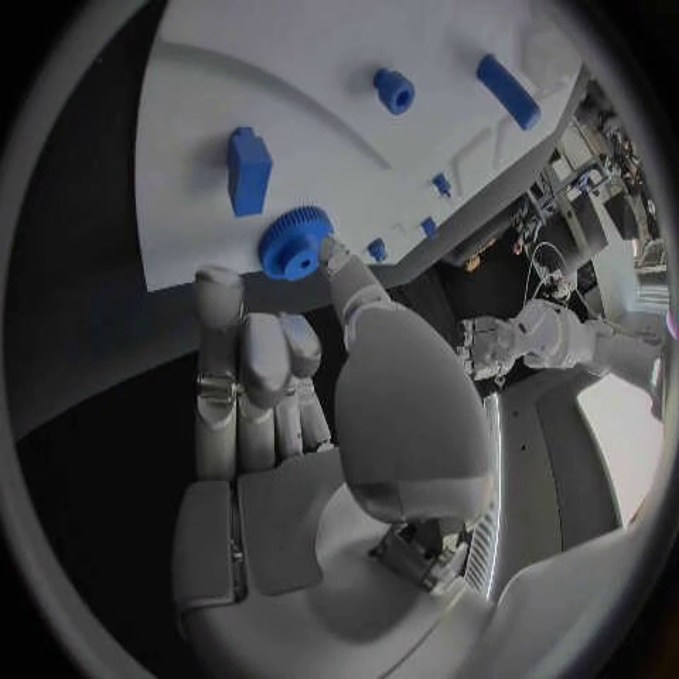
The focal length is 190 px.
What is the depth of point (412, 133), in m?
0.092
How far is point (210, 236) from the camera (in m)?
0.092
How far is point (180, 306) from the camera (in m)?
0.131
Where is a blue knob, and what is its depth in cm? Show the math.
Location: (289, 251)
Opposite edges: (278, 279), (309, 206)
Apparent span = √((309 - 278)² + (279 - 206)²) = 79 px
Actual span ≈ 5.3 cm
Depth = focal length × actual span / apparent span = 190 × 5.3 / 79 = 12.7 cm
